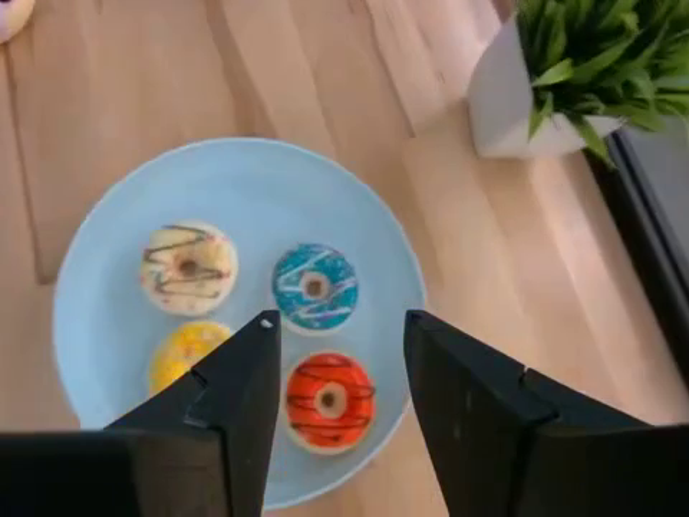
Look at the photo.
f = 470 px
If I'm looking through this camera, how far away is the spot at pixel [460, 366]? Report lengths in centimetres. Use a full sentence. The camera sees the spot at pixel [460, 366] at a depth of 7.9 centimetres.
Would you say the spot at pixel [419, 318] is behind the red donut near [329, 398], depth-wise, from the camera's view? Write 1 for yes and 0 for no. 0
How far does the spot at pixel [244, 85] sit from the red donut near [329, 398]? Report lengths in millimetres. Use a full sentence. Measured in 3D, the distance from the red donut near [329, 398] to the spot at pixel [244, 85] is 193 millimetres.
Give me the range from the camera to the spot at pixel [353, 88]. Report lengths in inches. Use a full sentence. Seen from the camera, the spot at pixel [353, 88] lies at a depth of 12.2 inches.
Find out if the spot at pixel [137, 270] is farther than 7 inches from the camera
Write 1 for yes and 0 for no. 1
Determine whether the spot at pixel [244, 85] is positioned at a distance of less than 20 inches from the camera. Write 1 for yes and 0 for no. 1
